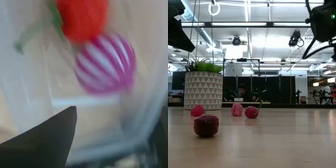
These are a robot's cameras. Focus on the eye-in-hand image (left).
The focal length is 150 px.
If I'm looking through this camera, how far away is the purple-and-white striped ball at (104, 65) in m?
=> 0.121 metres.
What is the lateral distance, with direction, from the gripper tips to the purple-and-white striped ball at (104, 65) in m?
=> Left by 0.012 metres.
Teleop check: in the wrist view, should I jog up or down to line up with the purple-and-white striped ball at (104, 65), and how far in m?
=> Up by 0.028 metres.
